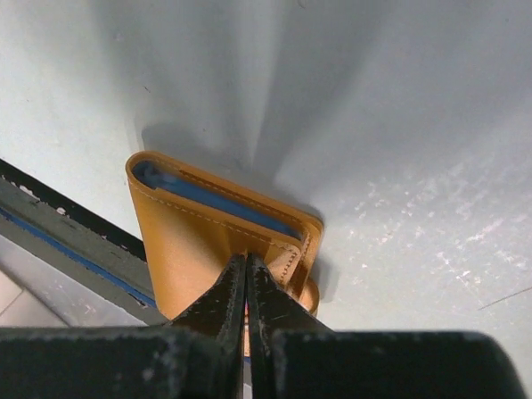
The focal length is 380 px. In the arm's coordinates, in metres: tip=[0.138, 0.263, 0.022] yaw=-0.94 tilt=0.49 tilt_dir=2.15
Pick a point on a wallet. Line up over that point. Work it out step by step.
Wallet: at (209, 220)
Where the gripper would land: (261, 236)
Offset right in the picture ≈ -0.014 m
Offset up in the picture ≈ 0.018 m
Picture right, in the arm's axes = (cos(yaw), sin(yaw)) = (cos(-0.94), sin(-0.94)) = (0.590, -0.808)
Picture up, in the arm's axes = (-sin(yaw), cos(yaw)) = (0.808, 0.590)
Move = offset right · picture right + offset up · picture up = -0.014 · (0.590, -0.808) + 0.018 · (0.808, 0.590) = (0.006, 0.022) m
New position = tip + move = (0.138, 0.263) + (0.006, 0.022) = (0.144, 0.285) m
Distance to move = √(0.006² + 0.022²) = 0.023 m
Lined up already (within 0.02 m)? 0.023 ≥ 0.02, so no
